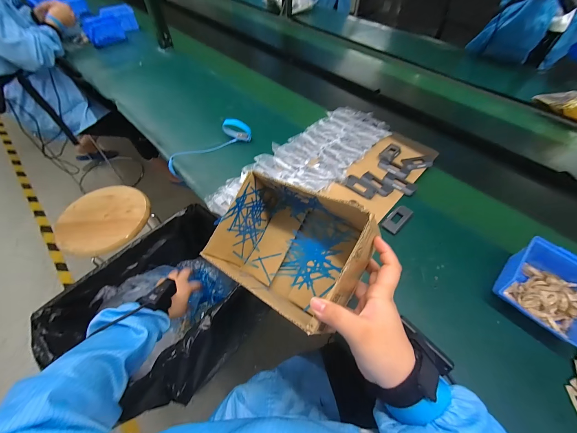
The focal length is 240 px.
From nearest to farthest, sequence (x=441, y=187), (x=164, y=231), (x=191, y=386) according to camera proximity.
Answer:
(x=191, y=386), (x=441, y=187), (x=164, y=231)

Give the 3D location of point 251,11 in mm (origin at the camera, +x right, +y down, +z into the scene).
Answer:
(-242, -1334, 1586)

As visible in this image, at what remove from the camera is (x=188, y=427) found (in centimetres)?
21.8

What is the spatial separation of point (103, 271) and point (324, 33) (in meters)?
1.417

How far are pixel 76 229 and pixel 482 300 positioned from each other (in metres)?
1.113

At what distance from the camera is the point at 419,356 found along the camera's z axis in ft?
0.813

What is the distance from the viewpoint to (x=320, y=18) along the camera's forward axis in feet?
4.992

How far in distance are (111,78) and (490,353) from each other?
1.267 m

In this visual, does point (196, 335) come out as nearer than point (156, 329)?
No

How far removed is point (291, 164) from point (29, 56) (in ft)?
3.332

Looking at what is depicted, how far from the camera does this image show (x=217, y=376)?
3.213 feet

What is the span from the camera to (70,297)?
57.0 cm

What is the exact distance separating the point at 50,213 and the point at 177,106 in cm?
114.5

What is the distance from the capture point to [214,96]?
0.793 meters

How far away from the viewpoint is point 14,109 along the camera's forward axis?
0.940 m

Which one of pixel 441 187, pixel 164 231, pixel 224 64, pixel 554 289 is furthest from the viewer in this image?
pixel 224 64

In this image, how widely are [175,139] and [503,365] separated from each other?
2.736 ft

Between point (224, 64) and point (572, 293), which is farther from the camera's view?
point (224, 64)

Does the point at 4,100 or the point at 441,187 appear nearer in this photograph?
the point at 441,187

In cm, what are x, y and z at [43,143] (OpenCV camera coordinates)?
(-111.5, -33.1, 111.0)

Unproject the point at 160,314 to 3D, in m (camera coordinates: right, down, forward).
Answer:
(-0.236, 0.180, 0.449)

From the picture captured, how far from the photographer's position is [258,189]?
0.399m

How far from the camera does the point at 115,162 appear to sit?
4.630 ft
